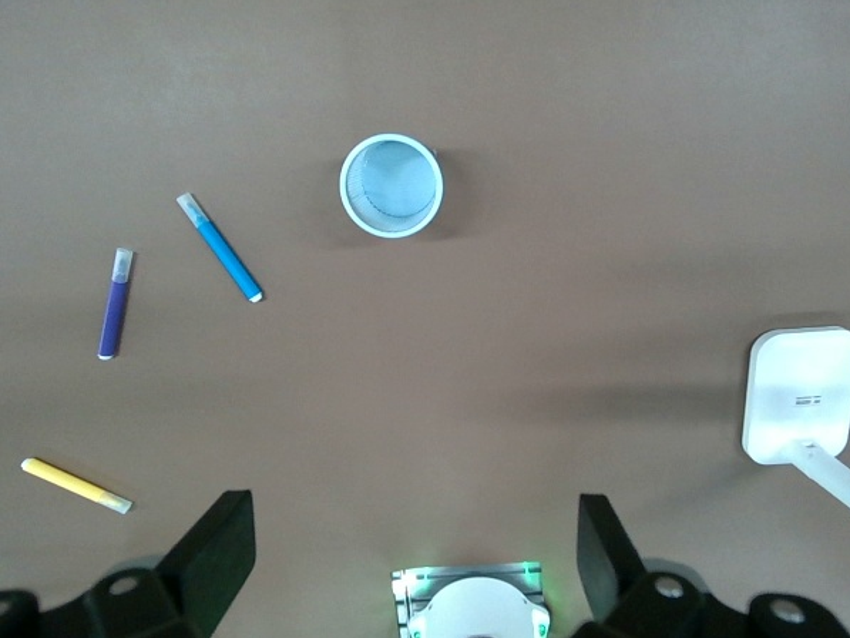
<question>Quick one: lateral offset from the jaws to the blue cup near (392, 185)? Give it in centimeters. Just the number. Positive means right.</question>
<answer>-5.4</answer>
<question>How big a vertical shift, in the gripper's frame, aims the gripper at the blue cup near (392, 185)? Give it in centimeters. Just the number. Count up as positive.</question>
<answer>13.6</answer>
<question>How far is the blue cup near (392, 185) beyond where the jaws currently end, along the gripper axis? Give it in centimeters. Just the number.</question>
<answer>42.2</answer>
